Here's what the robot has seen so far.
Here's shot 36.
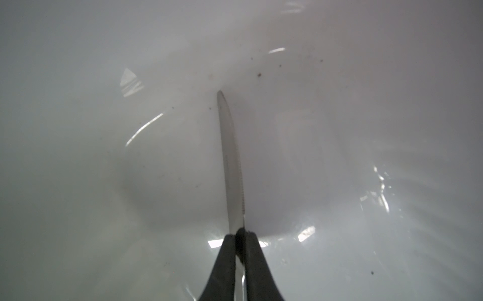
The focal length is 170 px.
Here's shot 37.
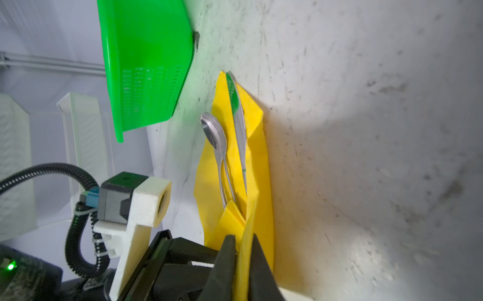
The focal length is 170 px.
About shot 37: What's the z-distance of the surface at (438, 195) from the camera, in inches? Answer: 2.6 inches.
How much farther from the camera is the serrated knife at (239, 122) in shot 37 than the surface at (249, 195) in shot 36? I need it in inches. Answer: 2.4 inches.
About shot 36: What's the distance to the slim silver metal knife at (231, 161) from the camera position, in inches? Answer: 3.6 inches.
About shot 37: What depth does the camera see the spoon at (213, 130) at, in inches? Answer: 6.9 inches.
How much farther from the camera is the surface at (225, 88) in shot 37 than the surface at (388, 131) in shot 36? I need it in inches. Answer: 3.5 inches.
